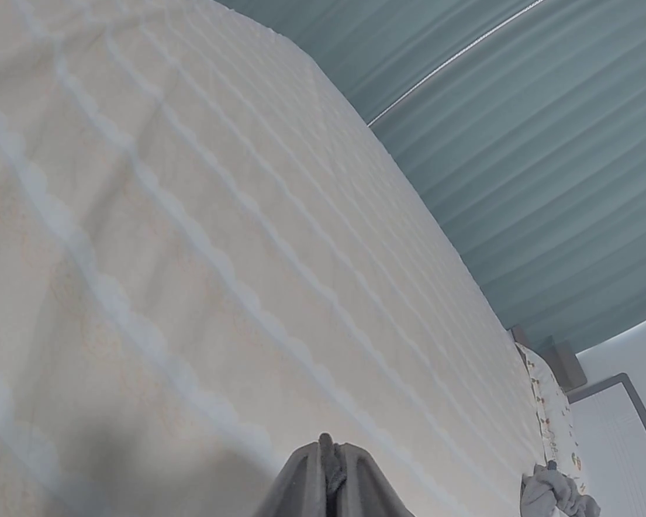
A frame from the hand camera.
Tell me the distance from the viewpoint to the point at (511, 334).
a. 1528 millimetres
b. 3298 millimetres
a
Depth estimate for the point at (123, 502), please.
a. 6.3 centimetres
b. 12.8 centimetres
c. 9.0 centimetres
c
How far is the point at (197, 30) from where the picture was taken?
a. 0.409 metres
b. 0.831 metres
a
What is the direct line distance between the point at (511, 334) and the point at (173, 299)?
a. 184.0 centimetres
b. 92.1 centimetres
a
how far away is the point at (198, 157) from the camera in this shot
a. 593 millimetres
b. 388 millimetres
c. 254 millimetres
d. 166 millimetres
c
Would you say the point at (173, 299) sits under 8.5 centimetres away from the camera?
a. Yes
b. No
b
